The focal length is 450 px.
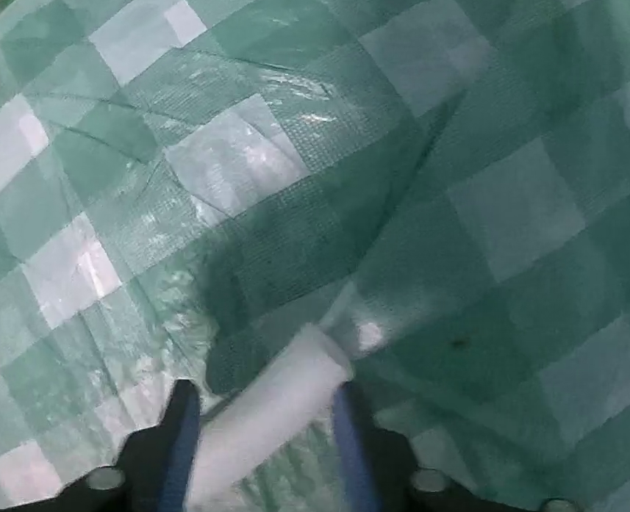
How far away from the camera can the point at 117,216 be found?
13.7 cm

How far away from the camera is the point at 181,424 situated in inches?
3.69

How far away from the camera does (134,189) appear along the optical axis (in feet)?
0.447

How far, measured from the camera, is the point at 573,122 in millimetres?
122

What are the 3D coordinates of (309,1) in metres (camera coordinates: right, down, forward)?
(0.000, -0.082, 0.129)

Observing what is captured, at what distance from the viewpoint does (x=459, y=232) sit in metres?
0.127

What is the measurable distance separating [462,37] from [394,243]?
6.9 cm

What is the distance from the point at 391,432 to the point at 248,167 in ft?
0.276

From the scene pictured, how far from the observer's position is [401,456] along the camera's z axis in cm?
8.7

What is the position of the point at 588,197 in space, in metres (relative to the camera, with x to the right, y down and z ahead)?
(0.086, -0.019, 0.122)

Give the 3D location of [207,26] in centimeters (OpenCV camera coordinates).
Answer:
(-3.3, -7.6, 13.3)

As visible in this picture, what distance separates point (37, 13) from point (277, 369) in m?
0.165

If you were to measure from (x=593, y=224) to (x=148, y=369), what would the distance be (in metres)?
0.150

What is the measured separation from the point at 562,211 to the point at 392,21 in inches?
3.04

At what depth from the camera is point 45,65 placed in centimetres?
13.9

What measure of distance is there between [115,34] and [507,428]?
18.6 centimetres

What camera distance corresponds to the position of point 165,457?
8.2 centimetres

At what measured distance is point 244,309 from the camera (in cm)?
13.4
